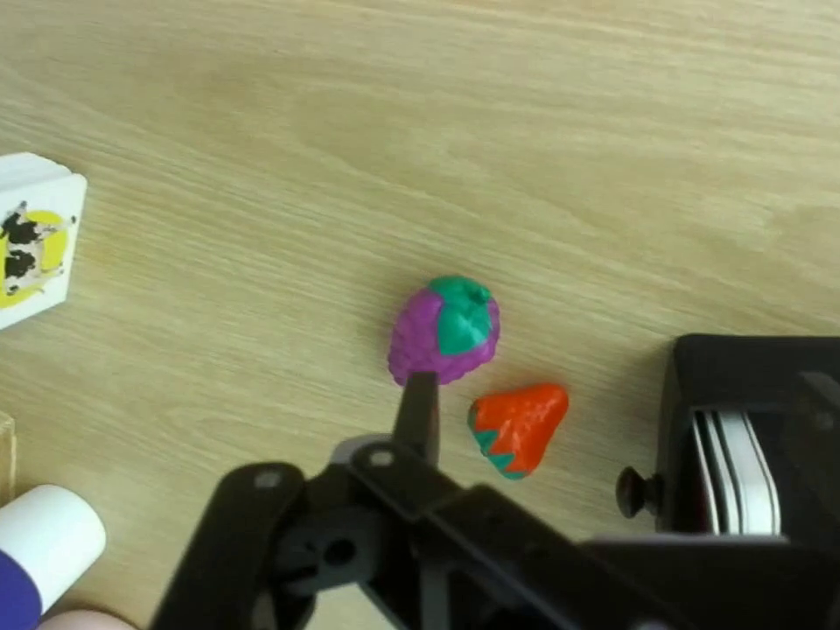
Operator: How far away from the viewer does the purple toy berry sit? Roughly is fine.
Robot: 12 in
Operator: How far away from the viewer does the toy strawberry sit? Roughly is fine.
Robot: 12 in
Operator: Please work out how wide the purple toy berry is. Roughly is fine.
Robot: 2 in
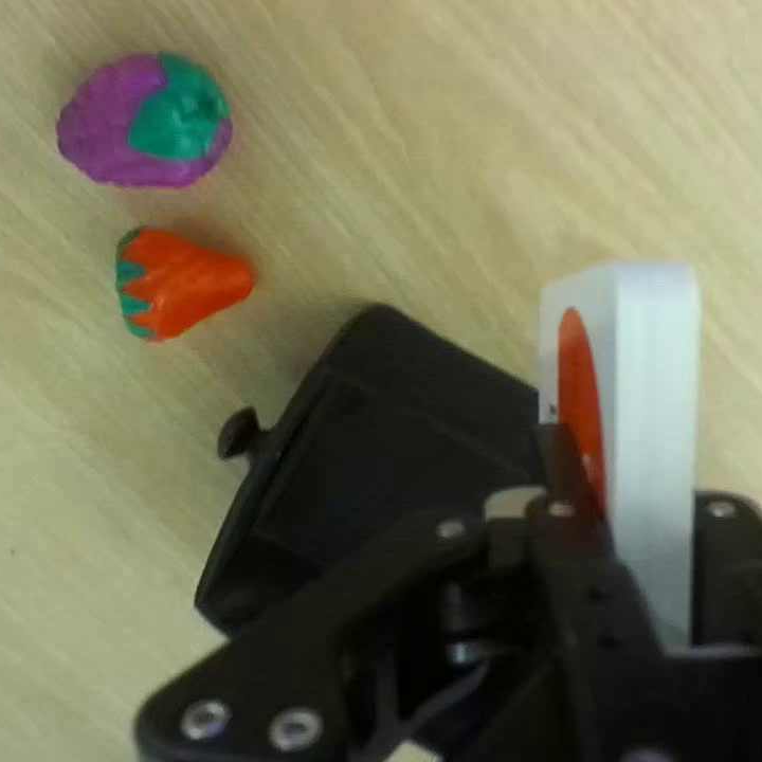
Operator: How far away from the viewer does the purple toy fruit sit? Roughly is fine.
Robot: 10 in
Operator: How far away from the viewer does the black box sit? Roughly is fine.
Robot: 14 in
Operator: Please work out how wide the toy strawberry is. Roughly is fine.
Robot: 2 in
